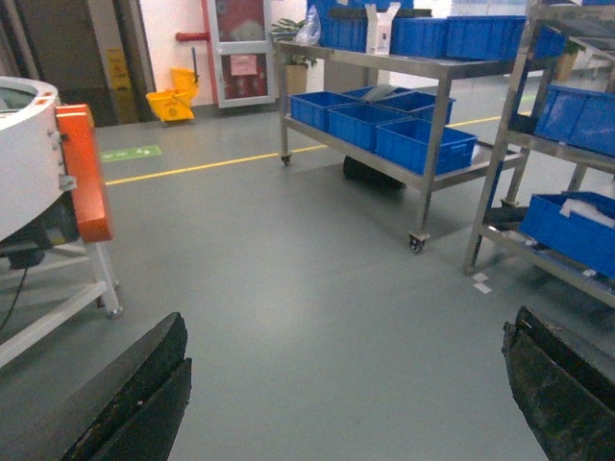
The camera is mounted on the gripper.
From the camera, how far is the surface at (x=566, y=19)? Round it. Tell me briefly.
It's roughly 124 centimeters from the lens.

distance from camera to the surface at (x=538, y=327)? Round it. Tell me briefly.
The surface at (x=538, y=327) sits about 9 centimeters away.

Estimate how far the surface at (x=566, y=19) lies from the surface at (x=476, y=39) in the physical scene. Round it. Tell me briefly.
Around 53 centimeters, point to point.

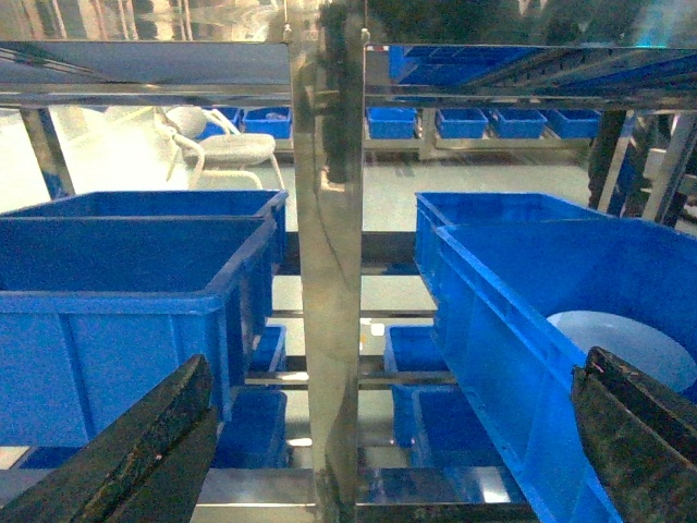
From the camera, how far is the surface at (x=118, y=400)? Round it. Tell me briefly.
It's roughly 42 centimeters from the lens.

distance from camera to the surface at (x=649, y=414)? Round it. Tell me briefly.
The surface at (x=649, y=414) sits about 8 centimeters away.

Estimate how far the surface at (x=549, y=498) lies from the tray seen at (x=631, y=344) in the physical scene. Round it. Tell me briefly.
Around 31 centimeters, point to point.

